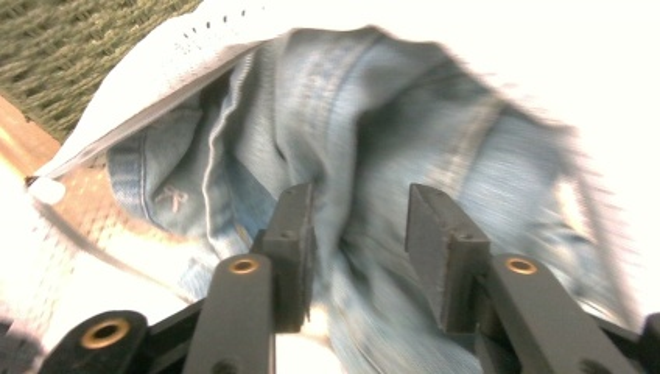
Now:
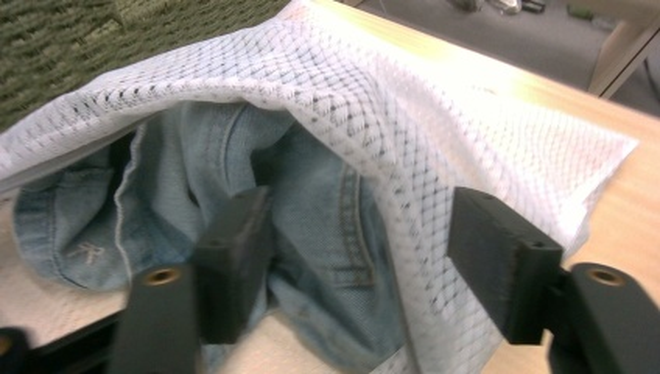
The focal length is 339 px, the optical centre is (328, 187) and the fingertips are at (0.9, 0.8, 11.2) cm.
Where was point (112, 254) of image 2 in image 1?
[196, 202]
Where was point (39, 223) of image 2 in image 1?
[132, 165]
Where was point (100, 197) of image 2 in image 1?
[187, 140]
